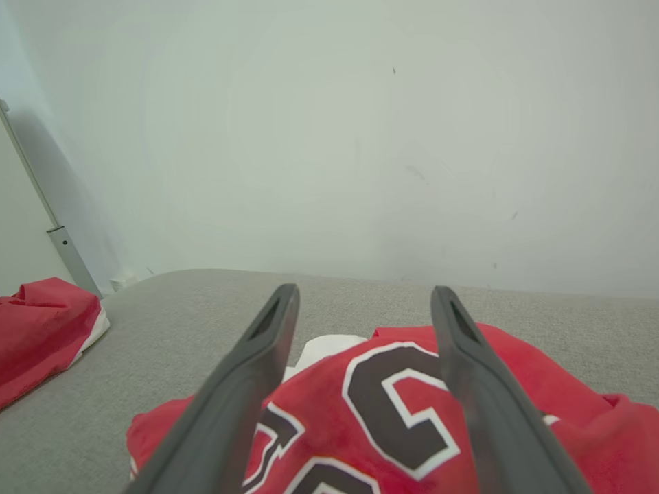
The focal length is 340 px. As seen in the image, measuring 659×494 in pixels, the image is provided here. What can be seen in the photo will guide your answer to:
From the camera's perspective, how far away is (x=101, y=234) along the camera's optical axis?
114.4cm

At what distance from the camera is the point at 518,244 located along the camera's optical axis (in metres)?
0.528

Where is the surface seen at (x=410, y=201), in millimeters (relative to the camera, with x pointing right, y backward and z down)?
(142, -586, -80)

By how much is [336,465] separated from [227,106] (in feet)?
2.301

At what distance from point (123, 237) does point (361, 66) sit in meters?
0.911

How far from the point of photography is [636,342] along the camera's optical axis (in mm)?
223

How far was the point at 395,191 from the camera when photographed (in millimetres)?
592

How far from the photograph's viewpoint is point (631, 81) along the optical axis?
369 millimetres

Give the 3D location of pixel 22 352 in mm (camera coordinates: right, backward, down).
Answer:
(-274, -321, 94)

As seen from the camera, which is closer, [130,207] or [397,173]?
[397,173]

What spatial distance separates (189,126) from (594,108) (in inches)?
29.22

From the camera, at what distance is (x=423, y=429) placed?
0.101 m

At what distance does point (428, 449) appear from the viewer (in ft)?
0.321

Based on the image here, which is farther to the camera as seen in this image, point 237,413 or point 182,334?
point 182,334

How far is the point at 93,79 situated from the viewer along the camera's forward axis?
82.7 centimetres

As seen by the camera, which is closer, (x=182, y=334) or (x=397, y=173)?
(x=182, y=334)

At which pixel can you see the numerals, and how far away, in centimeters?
[397,405], 10.7 centimeters

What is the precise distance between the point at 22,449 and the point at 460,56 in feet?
2.003
